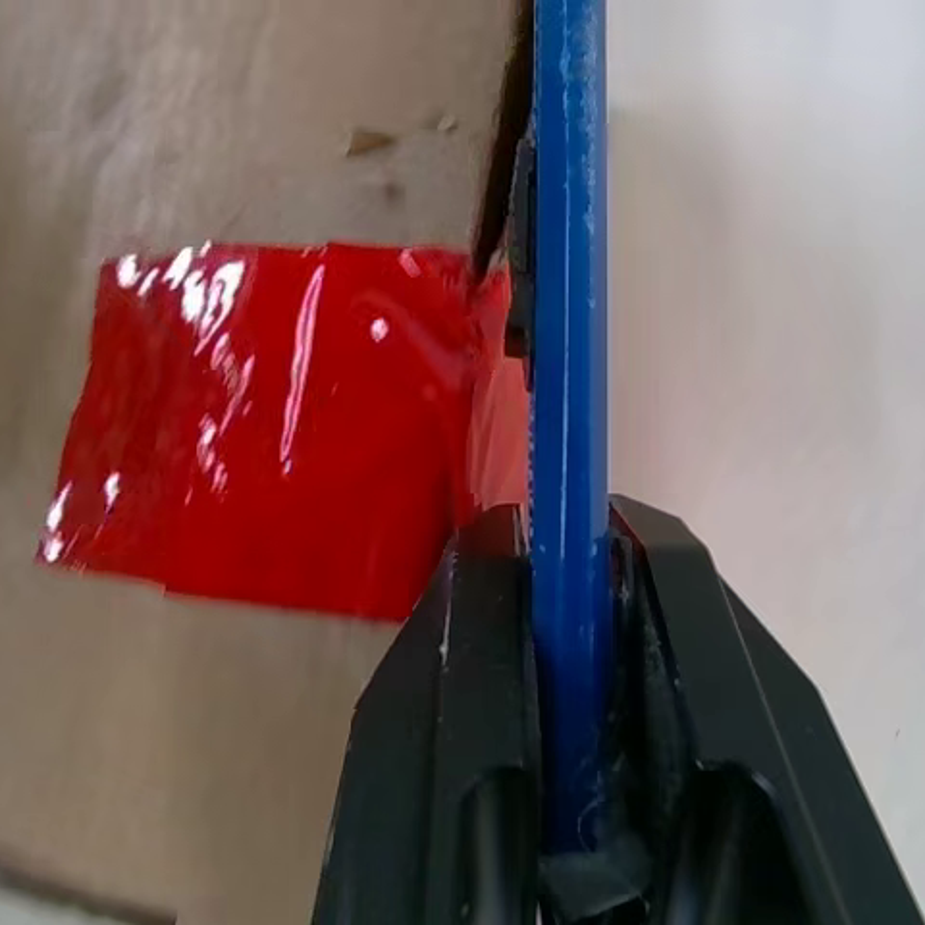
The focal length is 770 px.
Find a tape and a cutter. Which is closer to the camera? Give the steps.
Tape: at (266, 422), depth ≈ 11.4 cm
Cutter: at (567, 388), depth ≈ 7.0 cm
Comparison: 7.0 < 11.4
Closer: cutter
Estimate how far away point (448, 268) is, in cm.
11.2
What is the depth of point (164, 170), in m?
0.14
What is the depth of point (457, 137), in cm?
11.8
